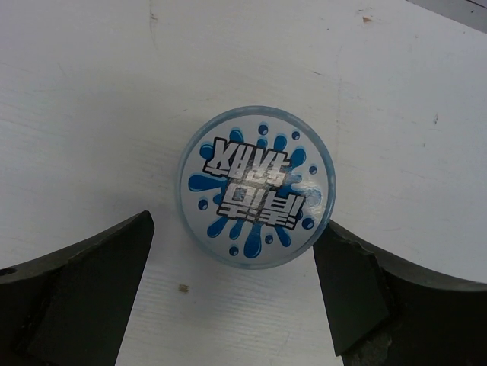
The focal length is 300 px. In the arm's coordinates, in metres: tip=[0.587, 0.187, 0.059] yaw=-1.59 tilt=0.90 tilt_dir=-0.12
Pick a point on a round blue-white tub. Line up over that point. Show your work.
Round blue-white tub: at (256, 186)
Spot straight below the gripper: (231, 220)
Gap right in the image ≈ 0.006 m
Gap up in the image ≈ 0.017 m
Image right, in the arm's axes = (cos(yaw), sin(yaw)) = (cos(-1.59), sin(-1.59)) = (-0.019, -1.000)
Image up, in the arm's axes = (-sin(yaw), cos(yaw)) = (1.000, -0.019)
Move = gap right × image right + gap up × image up = 0.006 × (-0.019, -1.000) + 0.017 × (1.000, -0.019) = (0.017, -0.006) m
New position = tip + move = (0.587, 0.187) + (0.017, -0.006) = (0.604, 0.181) m
Distance to move = √(0.017² + (-0.006)²) = 0.018 m
Lined up before moving (within 0.02 m)? 0.018 < 0.02, so yes
